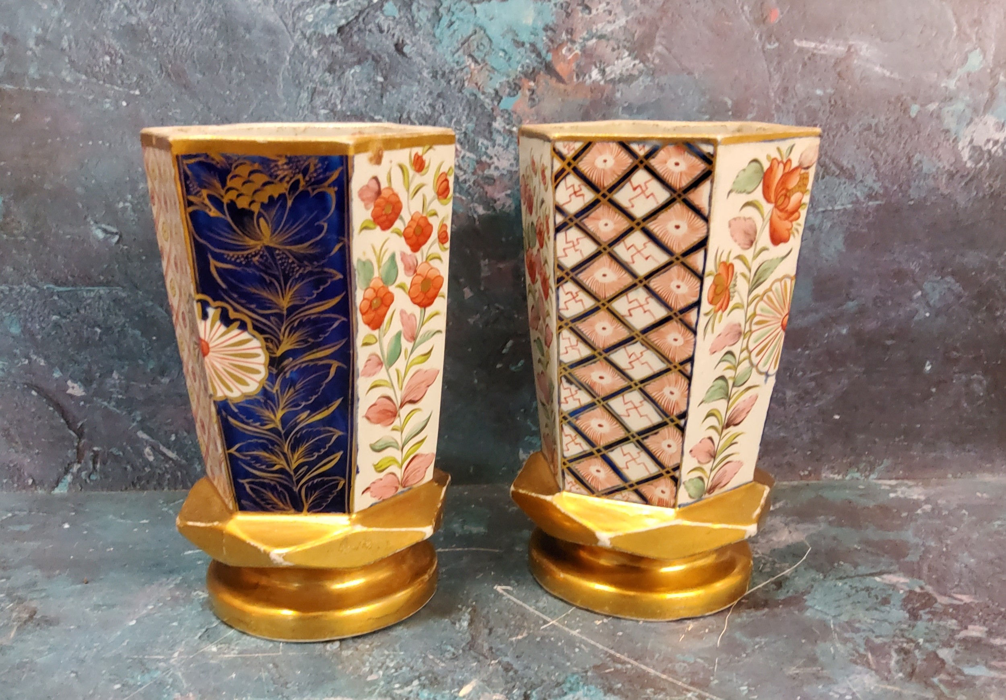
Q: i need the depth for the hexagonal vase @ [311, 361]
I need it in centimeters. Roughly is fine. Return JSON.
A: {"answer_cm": 31}
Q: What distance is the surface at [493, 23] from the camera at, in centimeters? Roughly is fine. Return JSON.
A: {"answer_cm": 38}
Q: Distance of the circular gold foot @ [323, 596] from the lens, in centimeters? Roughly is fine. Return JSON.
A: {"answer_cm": 33}
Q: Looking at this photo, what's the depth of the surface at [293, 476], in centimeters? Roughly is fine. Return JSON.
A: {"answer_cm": 32}
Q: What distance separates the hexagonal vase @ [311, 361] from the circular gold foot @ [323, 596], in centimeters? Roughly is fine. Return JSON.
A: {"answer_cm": 7}
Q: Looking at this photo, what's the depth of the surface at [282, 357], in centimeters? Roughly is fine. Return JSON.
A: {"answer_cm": 31}
